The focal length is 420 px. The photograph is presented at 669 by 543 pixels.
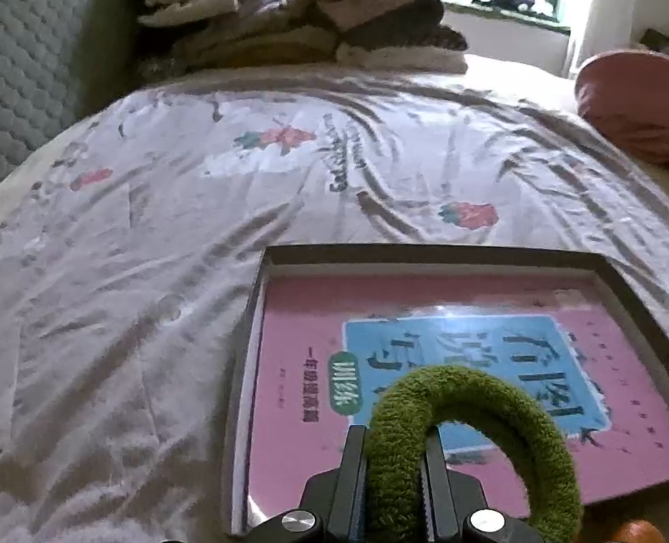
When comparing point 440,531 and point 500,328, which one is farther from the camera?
point 500,328

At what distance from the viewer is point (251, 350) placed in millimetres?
265

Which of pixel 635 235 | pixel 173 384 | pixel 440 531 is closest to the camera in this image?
pixel 440 531

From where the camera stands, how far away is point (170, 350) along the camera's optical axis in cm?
28.1

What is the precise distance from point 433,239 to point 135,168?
401mm

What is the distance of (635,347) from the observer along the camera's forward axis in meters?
0.273

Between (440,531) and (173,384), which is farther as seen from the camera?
(173,384)

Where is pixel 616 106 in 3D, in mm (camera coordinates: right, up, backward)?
(561, 369, -692)

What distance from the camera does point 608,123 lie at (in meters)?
0.711

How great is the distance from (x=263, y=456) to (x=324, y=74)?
85.6cm

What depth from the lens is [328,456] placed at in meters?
0.217

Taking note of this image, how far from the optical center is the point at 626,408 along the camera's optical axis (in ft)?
0.754

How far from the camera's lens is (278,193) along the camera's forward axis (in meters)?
0.456

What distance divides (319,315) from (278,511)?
0.152 m

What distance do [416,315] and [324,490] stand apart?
23.4cm

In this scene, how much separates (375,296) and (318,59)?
101.8 cm

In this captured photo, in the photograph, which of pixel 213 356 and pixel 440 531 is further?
pixel 213 356

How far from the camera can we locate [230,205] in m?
0.437

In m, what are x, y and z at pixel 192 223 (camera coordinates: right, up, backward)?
(-0.144, 0.051, -0.411)

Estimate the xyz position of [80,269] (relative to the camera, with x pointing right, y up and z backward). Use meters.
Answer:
(-0.245, 0.011, -0.356)

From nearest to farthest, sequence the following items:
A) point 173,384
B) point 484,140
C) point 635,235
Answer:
point 173,384 < point 635,235 < point 484,140

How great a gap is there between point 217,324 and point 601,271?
1.096 feet

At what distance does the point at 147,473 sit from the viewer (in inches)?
8.20
